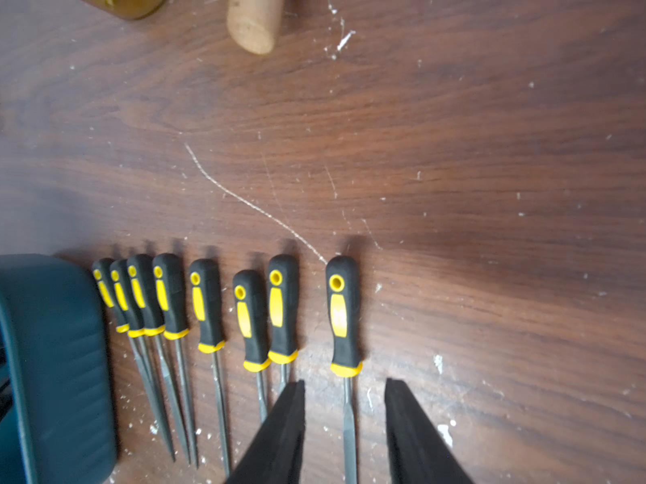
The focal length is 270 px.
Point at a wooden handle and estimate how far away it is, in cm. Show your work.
Pixel: (252, 15)
Endpoints: (227, 27), (279, 27)
Size in the image = 279 - 227 = 52 px
Actual size ≈ 2.4 cm
Distance = focal length · actual size / size in the image = 270 · 2.4 / 52 = 12.5 cm
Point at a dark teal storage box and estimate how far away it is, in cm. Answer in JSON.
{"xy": [23, 303], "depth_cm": 22.0}
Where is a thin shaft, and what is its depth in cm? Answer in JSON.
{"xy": [217, 377], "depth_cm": 20.3}
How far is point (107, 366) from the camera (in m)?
0.27
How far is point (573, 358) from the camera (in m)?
0.12
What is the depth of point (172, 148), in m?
0.20
